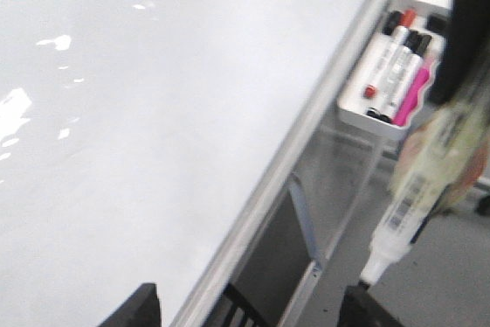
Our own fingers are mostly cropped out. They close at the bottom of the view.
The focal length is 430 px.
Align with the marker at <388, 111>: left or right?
right
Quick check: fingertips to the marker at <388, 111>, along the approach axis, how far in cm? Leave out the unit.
40.2
